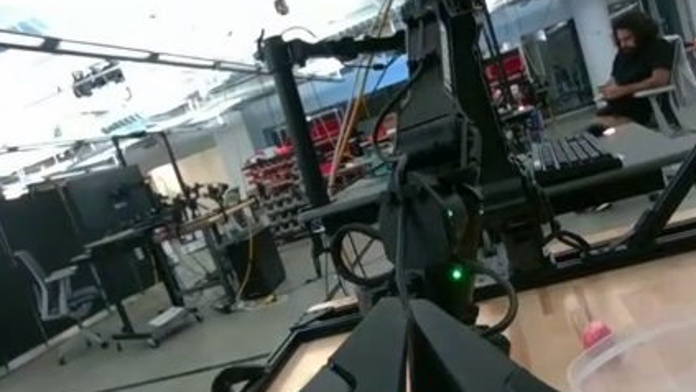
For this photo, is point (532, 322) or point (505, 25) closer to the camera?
Point (532, 322)
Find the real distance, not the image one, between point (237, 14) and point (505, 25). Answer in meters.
2.44 metres
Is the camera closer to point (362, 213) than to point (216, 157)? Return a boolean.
True
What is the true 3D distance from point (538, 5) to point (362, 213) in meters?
4.29 metres
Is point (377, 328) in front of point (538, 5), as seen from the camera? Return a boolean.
True
